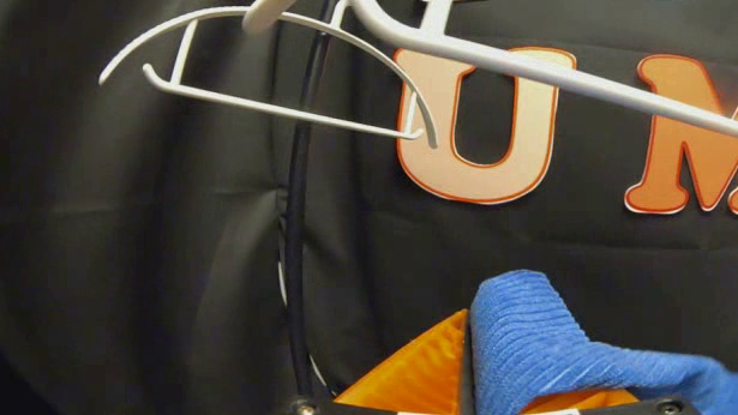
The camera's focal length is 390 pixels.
Operator: Could you check if the black upright pole seen at column 298, row 221 is closer to the camera than 49 cm?
Robot: yes
Operator: What's nearer the camera in this picture, the point at column 184, row 49 or the point at column 478, row 376? Use a full sentence.
Robot: Comparing the point at column 184, row 49 with the point at column 478, row 376, the nearer to the camera is the point at column 478, row 376.
Operator: Give the 3D distance separating the point at column 580, row 312 and the black upright pole seen at column 298, row 221. Use a full sentence.
Robot: The 3D distance between the point at column 580, row 312 and the black upright pole seen at column 298, row 221 comes to 52.9 cm.
Operator: Depth to the point at column 168, row 196, please. Use a full sentence.
Robot: The point at column 168, row 196 is at a depth of 58.6 cm.
Operator: What's the distance between the point at column 478, row 376 and the point at column 705, row 256? Use a full sentence.
Robot: The vector from the point at column 478, row 376 to the point at column 705, row 256 has a length of 65.4 cm.
Operator: Can you tell if the point at column 705, row 256 is closer to the camera than the point at column 360, row 191?
Robot: yes
Operator: Work out how far the point at column 508, row 41 is from the camera's viewpoint. Use a full sentence.
Robot: The camera is separated from the point at column 508, row 41 by 56.8 cm.
